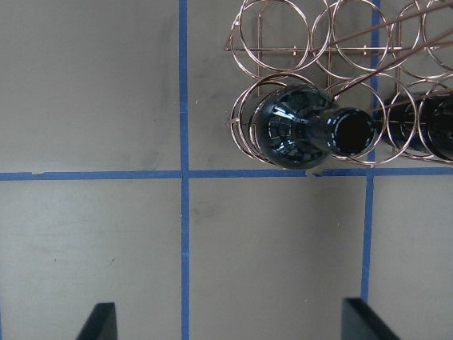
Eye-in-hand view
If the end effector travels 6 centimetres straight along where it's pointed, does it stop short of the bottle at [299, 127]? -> yes
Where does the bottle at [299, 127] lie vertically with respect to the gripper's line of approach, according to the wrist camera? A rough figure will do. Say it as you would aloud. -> up by eight centimetres
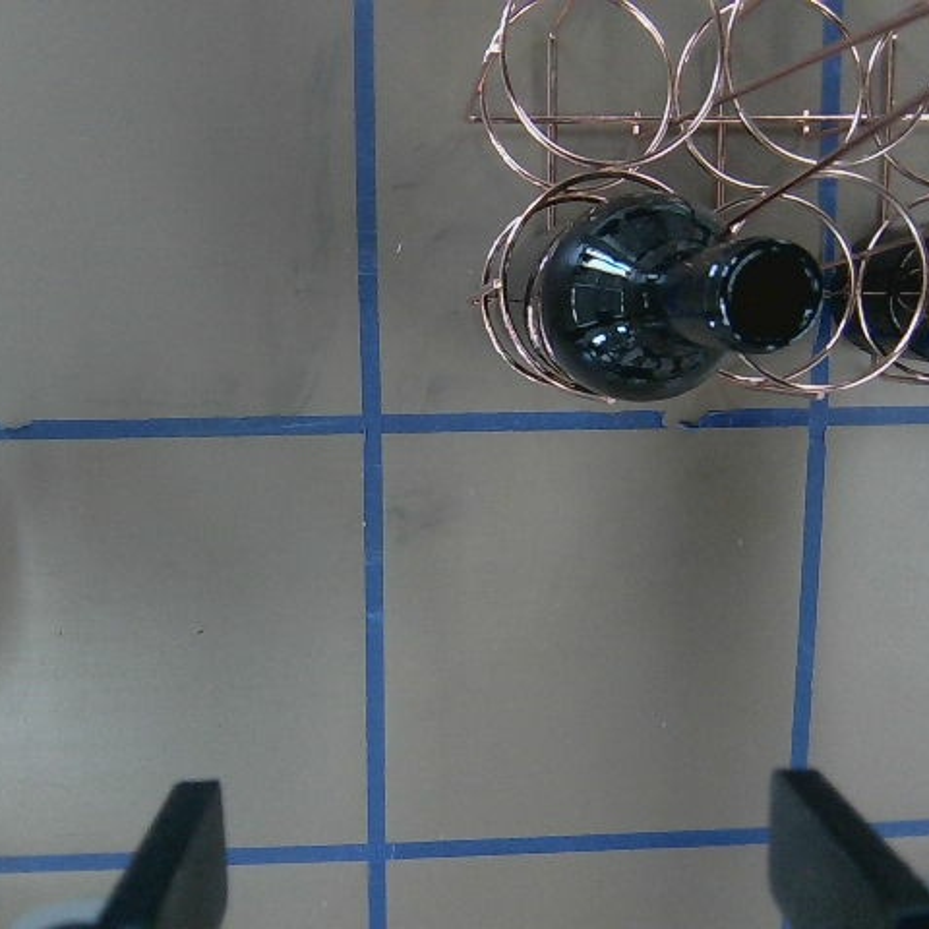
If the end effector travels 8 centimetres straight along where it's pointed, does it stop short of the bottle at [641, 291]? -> yes
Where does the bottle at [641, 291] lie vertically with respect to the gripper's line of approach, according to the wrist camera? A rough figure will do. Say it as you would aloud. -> up by ten centimetres
